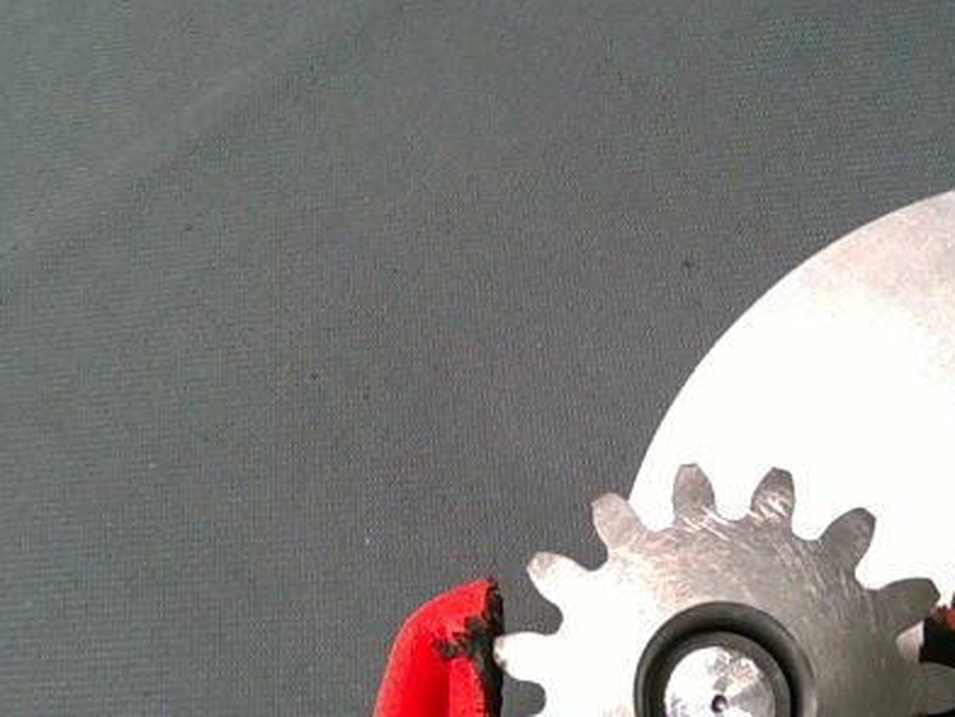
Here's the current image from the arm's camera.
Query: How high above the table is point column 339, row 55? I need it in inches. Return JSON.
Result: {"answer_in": 0.0}
